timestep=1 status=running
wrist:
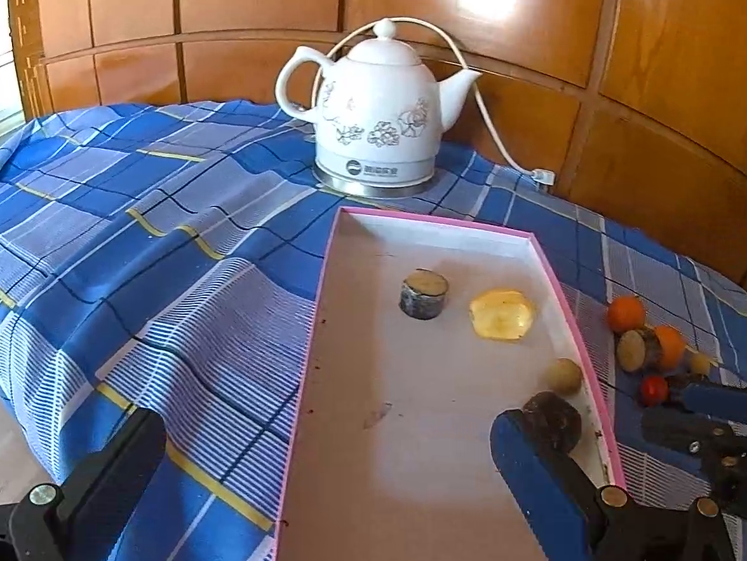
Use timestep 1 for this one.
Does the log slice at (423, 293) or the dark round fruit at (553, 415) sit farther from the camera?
the log slice
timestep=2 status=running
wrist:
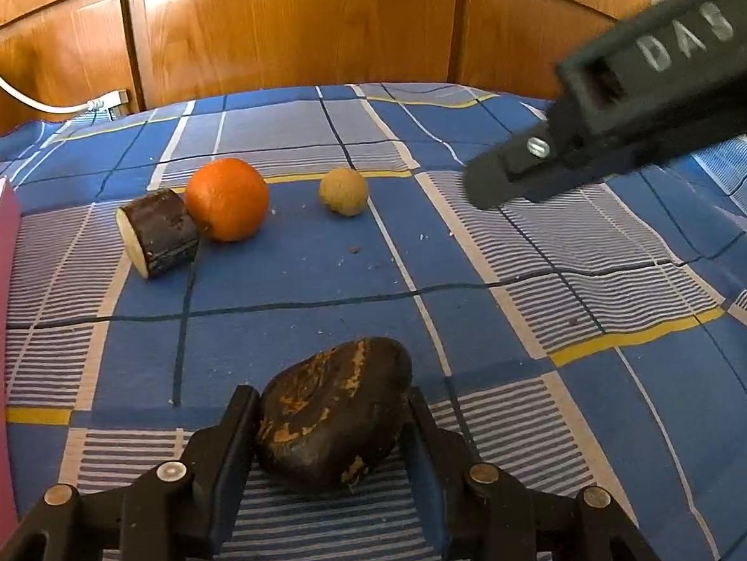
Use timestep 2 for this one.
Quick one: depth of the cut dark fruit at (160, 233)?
approx. 6.1 inches
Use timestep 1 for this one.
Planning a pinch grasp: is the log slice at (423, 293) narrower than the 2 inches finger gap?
yep
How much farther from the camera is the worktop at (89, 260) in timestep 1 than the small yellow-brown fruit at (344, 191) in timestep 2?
4.7 inches
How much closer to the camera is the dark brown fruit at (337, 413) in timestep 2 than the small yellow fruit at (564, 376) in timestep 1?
5.4 inches
